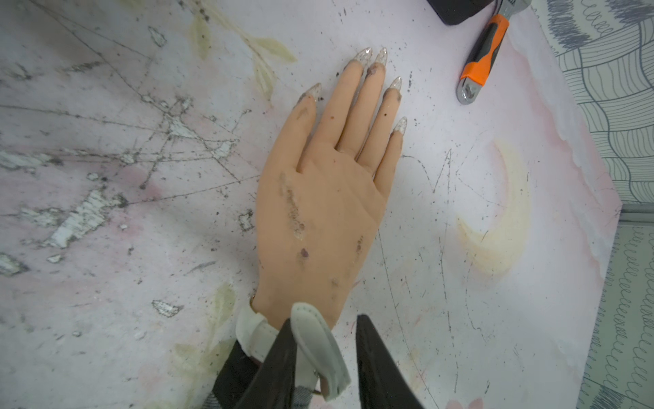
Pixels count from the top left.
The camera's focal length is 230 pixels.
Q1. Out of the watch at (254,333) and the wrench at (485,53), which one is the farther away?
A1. The wrench

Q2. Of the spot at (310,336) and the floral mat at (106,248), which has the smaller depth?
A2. The spot at (310,336)

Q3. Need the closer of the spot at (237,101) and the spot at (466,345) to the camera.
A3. The spot at (237,101)

